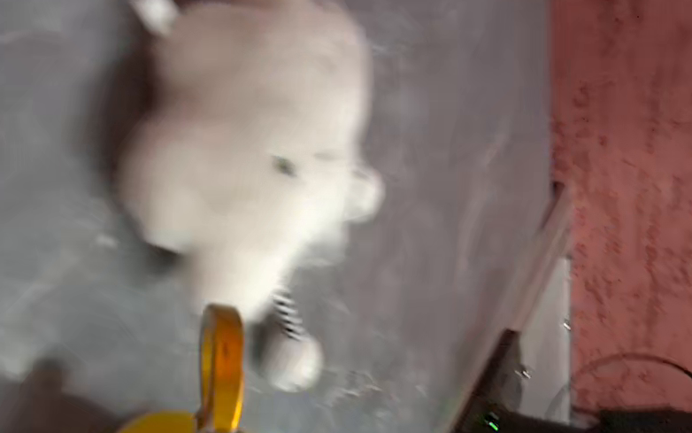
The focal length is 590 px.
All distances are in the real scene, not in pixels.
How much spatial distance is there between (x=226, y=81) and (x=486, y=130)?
11.82 inches

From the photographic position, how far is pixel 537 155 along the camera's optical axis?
551 mm

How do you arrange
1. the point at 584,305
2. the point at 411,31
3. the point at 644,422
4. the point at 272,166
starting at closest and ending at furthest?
the point at 272,166, the point at 411,31, the point at 644,422, the point at 584,305

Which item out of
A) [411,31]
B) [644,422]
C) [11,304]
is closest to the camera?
[11,304]

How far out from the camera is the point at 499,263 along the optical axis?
47.7 cm

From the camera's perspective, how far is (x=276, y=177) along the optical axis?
0.152 metres

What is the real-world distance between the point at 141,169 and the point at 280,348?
89 mm

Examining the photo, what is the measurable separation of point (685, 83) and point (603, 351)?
0.281 m

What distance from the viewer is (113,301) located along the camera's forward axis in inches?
5.97

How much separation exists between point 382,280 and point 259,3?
165 mm

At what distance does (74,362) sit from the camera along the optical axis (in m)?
0.140

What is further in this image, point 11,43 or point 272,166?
point 272,166

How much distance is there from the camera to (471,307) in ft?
1.384

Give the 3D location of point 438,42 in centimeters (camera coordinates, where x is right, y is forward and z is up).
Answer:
(4.4, 34.9, 8.4)

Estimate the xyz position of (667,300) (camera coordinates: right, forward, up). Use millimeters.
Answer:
(311, 671, -85)

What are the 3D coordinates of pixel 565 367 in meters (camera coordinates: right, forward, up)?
(0.237, 0.718, -0.164)

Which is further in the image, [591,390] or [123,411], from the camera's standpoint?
[591,390]

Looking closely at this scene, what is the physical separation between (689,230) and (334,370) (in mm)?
491

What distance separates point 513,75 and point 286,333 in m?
0.324

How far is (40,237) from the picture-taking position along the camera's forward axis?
13.2 cm

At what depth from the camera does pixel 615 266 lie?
0.678m

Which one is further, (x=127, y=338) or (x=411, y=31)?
(x=411, y=31)

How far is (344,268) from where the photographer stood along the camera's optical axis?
0.875 feet
